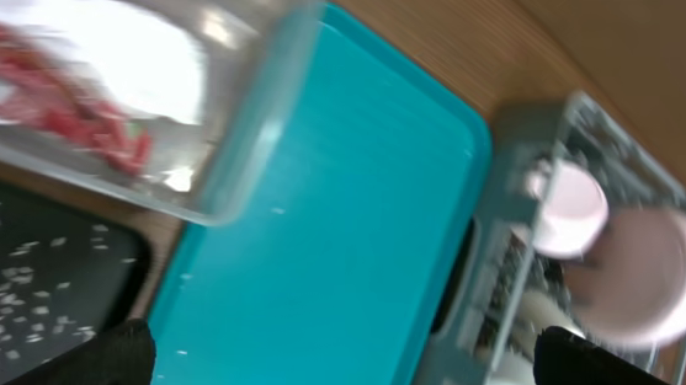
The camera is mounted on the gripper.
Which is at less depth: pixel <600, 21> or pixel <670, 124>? Pixel <600, 21>.
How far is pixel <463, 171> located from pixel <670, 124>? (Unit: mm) 441 mm.
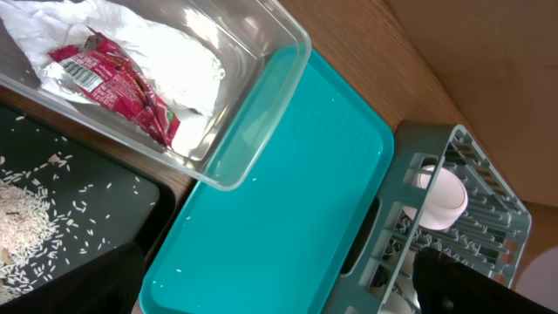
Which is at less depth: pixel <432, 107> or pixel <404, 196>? Pixel <404, 196>.
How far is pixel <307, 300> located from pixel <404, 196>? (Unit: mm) 242 mm.
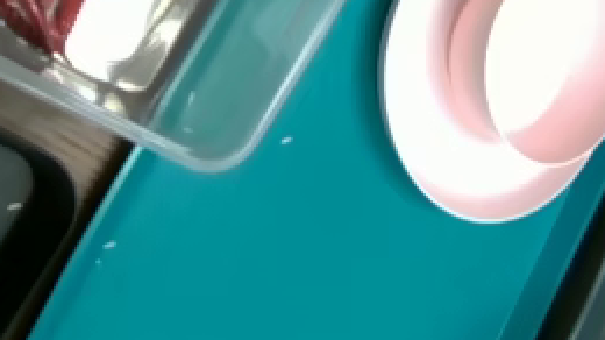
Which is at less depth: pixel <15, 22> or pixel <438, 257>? Pixel <15, 22>.
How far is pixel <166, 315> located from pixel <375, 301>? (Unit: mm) 125 mm.
